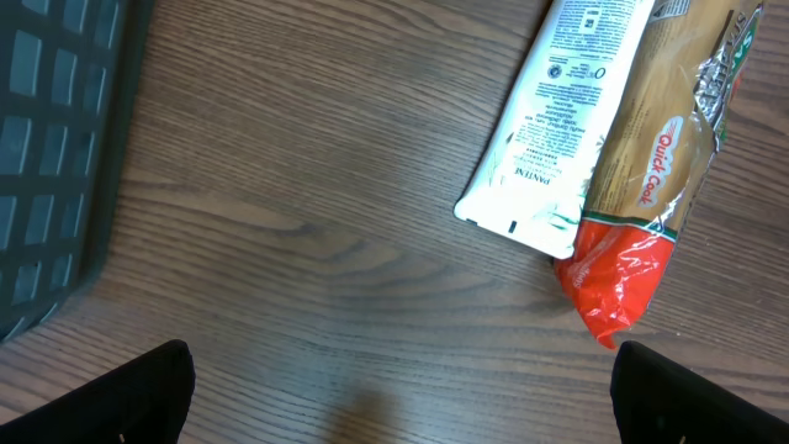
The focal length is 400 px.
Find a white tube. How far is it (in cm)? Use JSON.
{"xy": [524, 197], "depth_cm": 24.3}
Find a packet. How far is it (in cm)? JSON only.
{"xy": [667, 137], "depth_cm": 20.9}
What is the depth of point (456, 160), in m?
0.266
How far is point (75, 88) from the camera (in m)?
0.211
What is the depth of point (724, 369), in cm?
27.1
